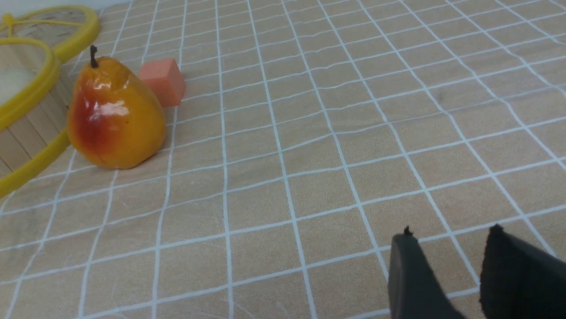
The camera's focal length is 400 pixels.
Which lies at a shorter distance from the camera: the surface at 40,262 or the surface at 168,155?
surface at 40,262
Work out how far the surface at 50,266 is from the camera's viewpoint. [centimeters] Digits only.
28.4
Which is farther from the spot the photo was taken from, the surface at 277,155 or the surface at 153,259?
surface at 277,155
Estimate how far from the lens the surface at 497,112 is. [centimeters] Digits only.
32.6
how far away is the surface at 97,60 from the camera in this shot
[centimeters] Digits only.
33.0
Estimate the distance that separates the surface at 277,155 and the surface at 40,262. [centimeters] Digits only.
19.0
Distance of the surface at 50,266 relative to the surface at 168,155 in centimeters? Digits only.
12.3
